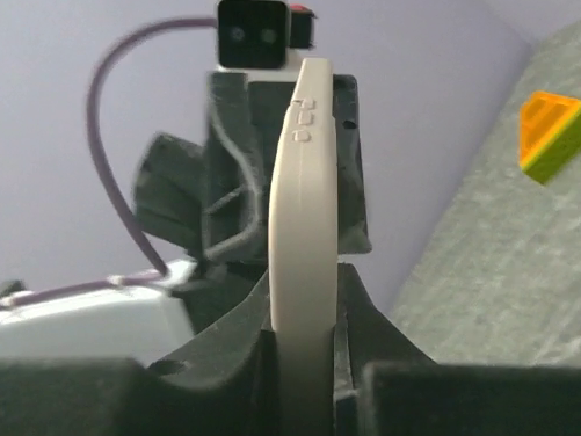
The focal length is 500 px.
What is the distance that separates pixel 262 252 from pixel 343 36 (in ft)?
2.136

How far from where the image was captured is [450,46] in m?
0.811

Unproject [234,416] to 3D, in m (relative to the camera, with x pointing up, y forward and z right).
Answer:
(-0.024, 0.061, -0.007)

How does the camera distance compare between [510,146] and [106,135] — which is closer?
[510,146]

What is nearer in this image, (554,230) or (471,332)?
(554,230)

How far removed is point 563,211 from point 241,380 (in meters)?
0.516

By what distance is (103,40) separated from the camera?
2.475ft

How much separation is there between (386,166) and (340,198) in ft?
2.043

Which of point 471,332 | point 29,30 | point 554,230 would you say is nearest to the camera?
point 554,230

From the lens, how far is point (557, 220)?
1.627 feet

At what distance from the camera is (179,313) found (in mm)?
377

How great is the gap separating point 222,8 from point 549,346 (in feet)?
1.217

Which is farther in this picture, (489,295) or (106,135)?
(106,135)

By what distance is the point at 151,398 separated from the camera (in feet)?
0.141

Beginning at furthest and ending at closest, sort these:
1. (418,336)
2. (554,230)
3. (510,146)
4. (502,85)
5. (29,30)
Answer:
(502,85), (29,30), (510,146), (418,336), (554,230)

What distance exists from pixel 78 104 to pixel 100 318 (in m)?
0.463

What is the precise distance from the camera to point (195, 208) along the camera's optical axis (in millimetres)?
345

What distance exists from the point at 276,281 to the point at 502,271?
1.681 ft

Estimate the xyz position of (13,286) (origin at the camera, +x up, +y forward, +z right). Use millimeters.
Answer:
(-61, 469, -245)

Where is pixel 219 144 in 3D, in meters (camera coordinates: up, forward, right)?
(0.038, 0.264, -0.036)

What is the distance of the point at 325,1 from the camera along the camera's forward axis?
2.578ft

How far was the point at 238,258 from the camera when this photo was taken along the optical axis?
23.8 centimetres

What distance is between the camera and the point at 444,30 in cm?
80.9
